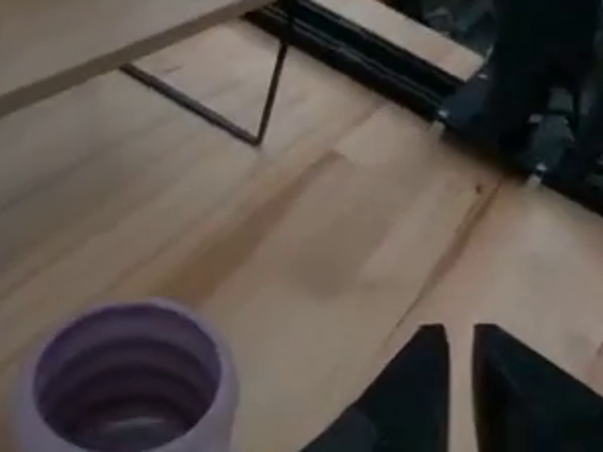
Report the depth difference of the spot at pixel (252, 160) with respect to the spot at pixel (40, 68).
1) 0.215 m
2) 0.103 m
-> 1
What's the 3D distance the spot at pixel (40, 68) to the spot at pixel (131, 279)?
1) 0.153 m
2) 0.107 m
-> 1
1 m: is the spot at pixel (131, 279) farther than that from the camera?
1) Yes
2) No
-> 2
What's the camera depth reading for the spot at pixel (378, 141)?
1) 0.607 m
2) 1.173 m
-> 1
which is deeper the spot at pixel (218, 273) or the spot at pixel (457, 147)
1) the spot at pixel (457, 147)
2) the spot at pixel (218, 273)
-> 1
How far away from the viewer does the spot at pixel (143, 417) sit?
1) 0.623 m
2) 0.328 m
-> 2
